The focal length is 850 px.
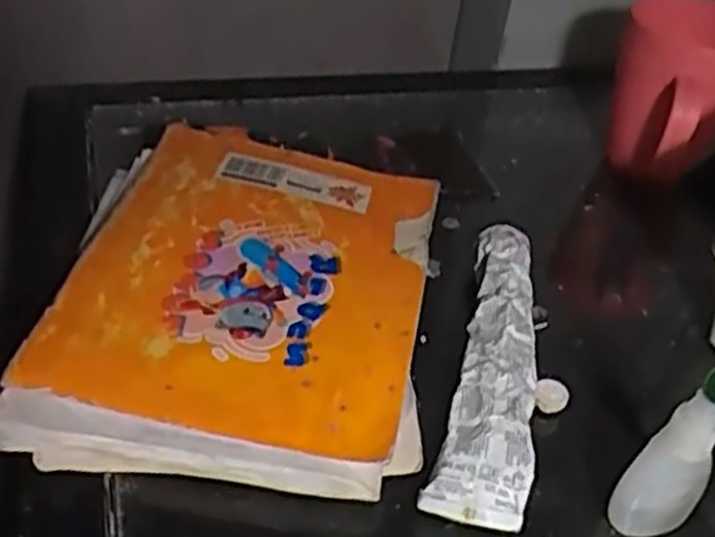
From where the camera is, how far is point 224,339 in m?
0.372

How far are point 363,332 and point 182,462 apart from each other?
10.1 cm

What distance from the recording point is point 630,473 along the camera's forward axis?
328mm

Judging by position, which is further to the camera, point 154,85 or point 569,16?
point 569,16

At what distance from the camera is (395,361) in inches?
14.73

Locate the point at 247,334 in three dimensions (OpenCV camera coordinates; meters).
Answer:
(-0.049, 0.030, 0.375)

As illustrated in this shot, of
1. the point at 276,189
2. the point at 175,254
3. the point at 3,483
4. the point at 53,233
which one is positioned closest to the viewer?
the point at 175,254

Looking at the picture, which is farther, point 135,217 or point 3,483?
point 3,483

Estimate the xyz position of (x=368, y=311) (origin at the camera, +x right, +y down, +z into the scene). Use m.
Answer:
(0.005, 0.020, 0.392)

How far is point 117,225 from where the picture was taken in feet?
1.316

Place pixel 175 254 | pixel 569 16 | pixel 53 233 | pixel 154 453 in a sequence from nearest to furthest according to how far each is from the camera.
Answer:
1. pixel 154 453
2. pixel 175 254
3. pixel 53 233
4. pixel 569 16

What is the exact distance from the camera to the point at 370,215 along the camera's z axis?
1.486 feet

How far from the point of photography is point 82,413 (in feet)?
1.093

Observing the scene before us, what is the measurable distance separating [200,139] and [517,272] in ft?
0.618

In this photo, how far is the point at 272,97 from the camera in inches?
23.42

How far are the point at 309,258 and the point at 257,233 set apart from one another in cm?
3.1

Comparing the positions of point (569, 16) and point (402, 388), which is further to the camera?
point (569, 16)

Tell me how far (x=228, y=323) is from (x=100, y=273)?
2.49 inches

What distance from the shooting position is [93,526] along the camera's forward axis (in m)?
0.317

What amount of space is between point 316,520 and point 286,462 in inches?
1.08

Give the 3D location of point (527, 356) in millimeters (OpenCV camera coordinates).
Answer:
(77, 40, 385)

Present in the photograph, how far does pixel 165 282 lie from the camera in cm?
38.9

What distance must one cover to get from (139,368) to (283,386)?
62 millimetres
